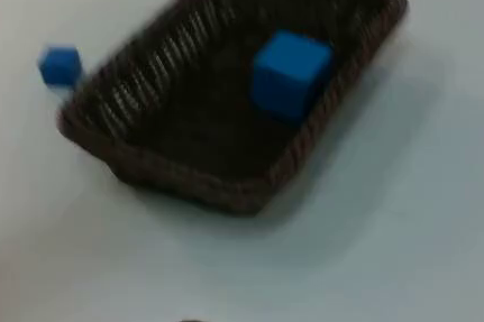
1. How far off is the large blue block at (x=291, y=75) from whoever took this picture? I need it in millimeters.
The z-distance from the camera to the large blue block at (x=291, y=75) is 535 mm.
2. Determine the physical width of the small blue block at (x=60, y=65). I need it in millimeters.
For the small blue block at (x=60, y=65), the width is 38 mm.
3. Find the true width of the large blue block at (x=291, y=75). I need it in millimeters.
The large blue block at (x=291, y=75) is approximately 56 mm in width.
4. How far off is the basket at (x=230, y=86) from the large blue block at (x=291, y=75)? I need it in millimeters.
The 3D distance between the large blue block at (x=291, y=75) and the basket at (x=230, y=86) comes to 91 mm.
